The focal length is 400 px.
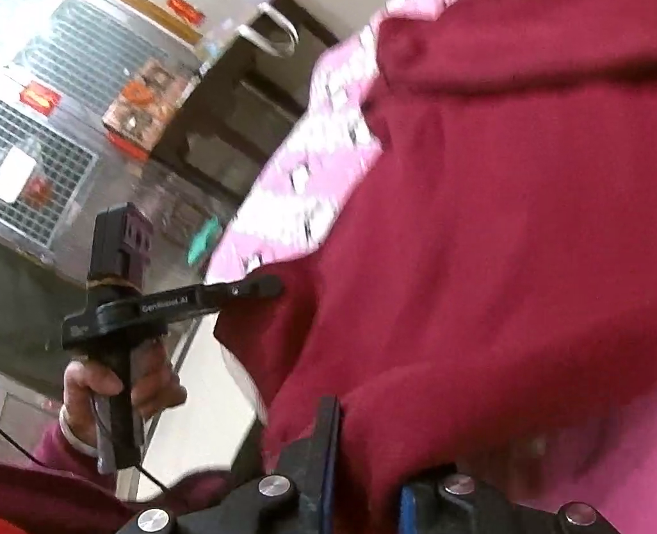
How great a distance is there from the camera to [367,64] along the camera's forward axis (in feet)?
1.73

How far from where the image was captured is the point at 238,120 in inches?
95.01

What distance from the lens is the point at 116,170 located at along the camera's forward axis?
2.09m

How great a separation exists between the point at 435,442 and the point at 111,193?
245.4 centimetres

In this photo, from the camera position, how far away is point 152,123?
76.84 inches

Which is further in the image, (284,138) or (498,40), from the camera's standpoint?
(284,138)

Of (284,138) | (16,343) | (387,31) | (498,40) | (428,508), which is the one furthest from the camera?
(284,138)

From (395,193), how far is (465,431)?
248mm

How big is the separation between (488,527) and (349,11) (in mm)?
2006

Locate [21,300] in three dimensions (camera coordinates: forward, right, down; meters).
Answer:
(1.845, -1.849, 0.138)

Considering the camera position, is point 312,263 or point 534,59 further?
point 312,263

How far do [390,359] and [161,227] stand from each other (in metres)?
2.19

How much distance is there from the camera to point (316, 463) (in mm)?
89

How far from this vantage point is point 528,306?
175 millimetres

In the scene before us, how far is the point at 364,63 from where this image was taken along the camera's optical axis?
533 millimetres

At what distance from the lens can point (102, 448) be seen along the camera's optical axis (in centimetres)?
25.6

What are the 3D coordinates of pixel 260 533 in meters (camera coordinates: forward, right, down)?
(0.065, -0.014, 0.052)

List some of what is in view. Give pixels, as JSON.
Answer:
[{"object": "metal grille", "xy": [0, 123]}]
